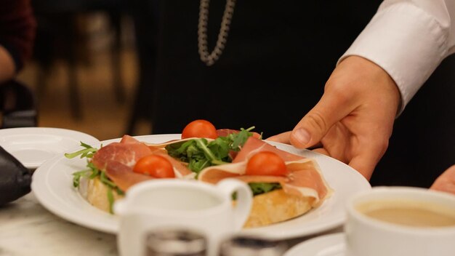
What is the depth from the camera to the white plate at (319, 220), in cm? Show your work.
Edge pixels: (33, 175), (369, 188)
True size across the view ~ 29.5 cm
Apparent size = sqrt((369 - 33)**2 + (188 - 175)**2) = 336 px
Focal length ~ 1080 px
Distance from the camera = focal length * true size / apparent size = 1080 * 29.5 / 336 = 94.8 cm
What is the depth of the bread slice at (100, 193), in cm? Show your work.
Edge pixels: (80, 181), (113, 204)
True size across the view ~ 3.6 cm
Apparent size = sqrt((113 - 80)**2 + (204 - 181)**2) = 40 px
Distance from the camera = focal length * true size / apparent size = 1080 * 3.6 / 40 = 97.2 cm
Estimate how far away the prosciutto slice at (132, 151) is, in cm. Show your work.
Edge pixels: (91, 158), (190, 172)
True size across the view ~ 9.2 cm
Apparent size = sqrt((190 - 91)**2 + (172 - 158)**2) = 100 px
Distance from the camera = focal length * true size / apparent size = 1080 * 9.2 / 100 = 99.4 cm
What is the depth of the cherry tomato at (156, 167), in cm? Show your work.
Edge pixels: (134, 165), (175, 176)
True size across the view ~ 3.7 cm
Apparent size = sqrt((175 - 134)**2 + (176 - 165)**2) = 42 px
Distance from the camera = focal length * true size / apparent size = 1080 * 3.7 / 42 = 95.1 cm
